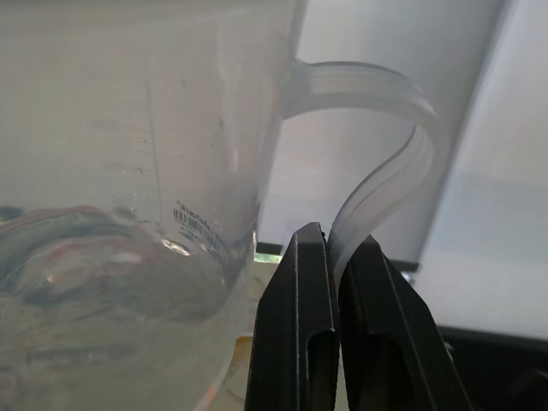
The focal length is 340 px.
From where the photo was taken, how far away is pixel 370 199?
0.07m

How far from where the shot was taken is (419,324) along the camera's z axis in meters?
0.06

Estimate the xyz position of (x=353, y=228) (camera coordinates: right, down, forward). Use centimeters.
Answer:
(1.8, 0.5, 7.6)

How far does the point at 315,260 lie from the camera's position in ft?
0.23

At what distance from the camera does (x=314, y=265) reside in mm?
70

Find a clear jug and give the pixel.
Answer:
(128, 172)

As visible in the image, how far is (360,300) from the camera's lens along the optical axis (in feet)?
0.21

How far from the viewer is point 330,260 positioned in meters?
0.07

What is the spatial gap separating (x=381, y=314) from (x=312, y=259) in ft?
0.06

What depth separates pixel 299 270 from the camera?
0.229 ft

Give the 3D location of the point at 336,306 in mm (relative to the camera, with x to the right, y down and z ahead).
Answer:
(12, 19, 64)

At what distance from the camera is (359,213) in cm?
7.7
